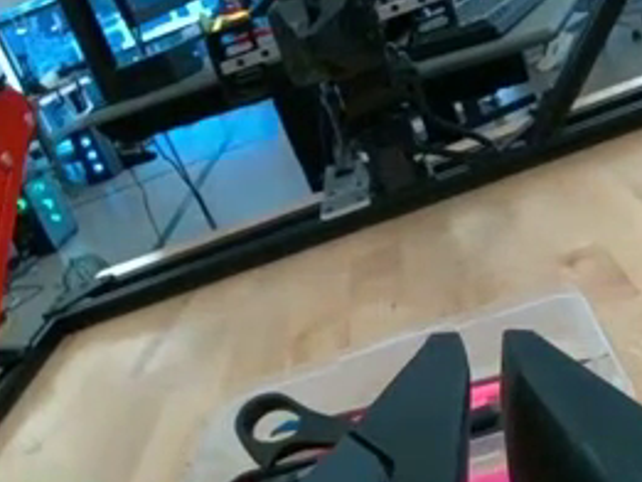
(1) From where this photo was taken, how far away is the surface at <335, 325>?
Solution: approximately 58.9 centimetres
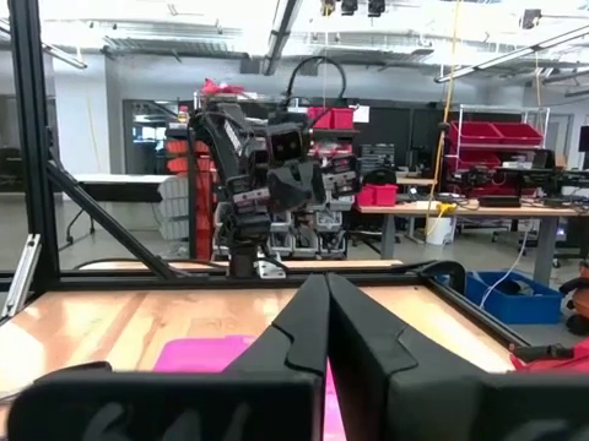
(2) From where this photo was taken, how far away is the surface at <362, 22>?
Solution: approximately 466.8 centimetres
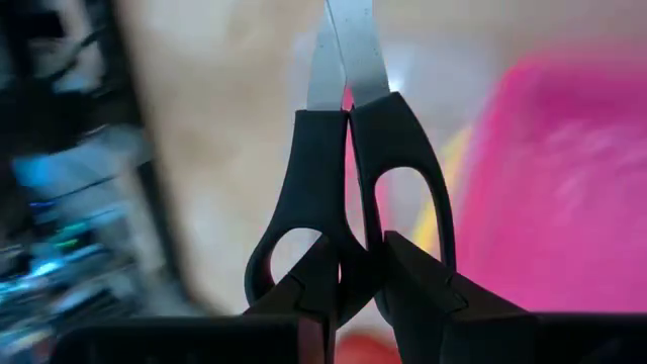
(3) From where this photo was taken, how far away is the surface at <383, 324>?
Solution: approximately 32.0 centimetres
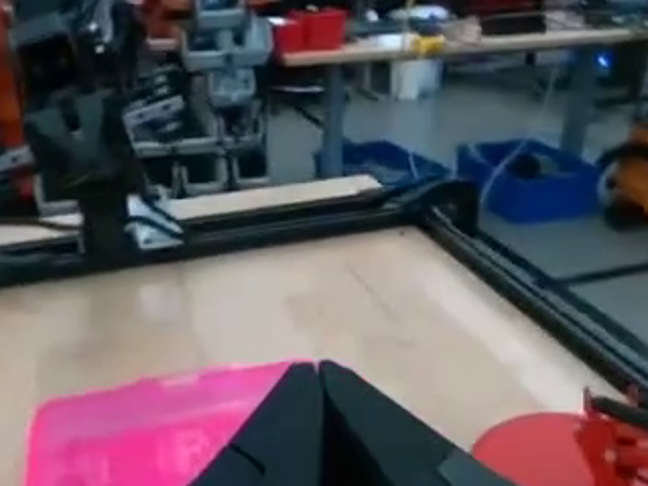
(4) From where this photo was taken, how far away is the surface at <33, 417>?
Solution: approximately 43.6 centimetres
